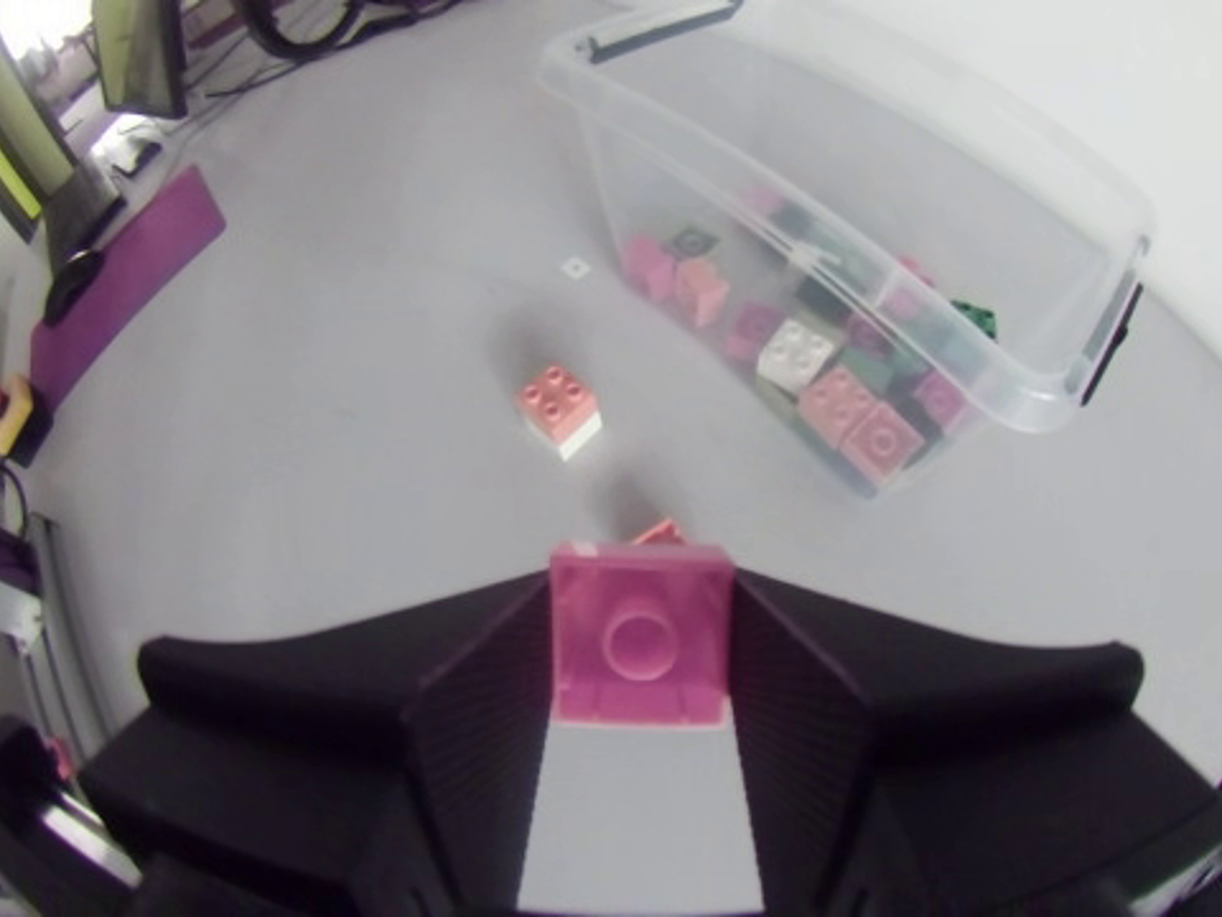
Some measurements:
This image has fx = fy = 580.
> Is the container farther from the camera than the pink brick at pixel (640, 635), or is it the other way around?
the container
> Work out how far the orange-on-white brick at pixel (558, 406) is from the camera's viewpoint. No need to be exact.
about 31 centimetres
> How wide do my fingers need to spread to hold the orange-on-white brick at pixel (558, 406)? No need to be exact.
about 5 centimetres
